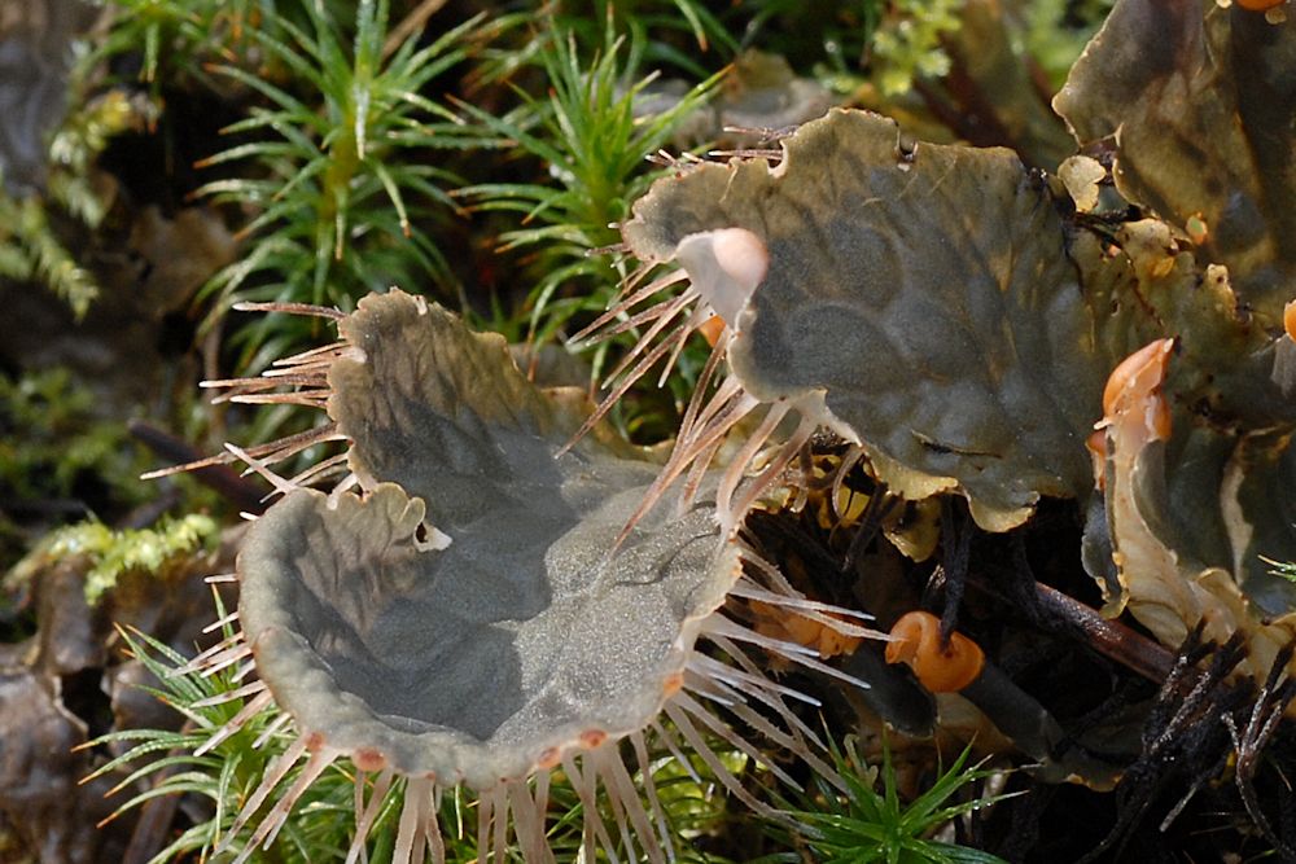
depth of the olive green lichen patch at 472,565
In millimeters, please. Roughly is fine.
=> 121 millimetres
will need to grip the olive green lichen patch at 472,565, how wide is it
In millimeters, please. Roughly is fine.
=> 25 millimetres
Estimate the camera's range to the orange disc-shaped fruiting body at 1141,387. In millimeters, please. Roughly is fine.
=> 112 millimetres
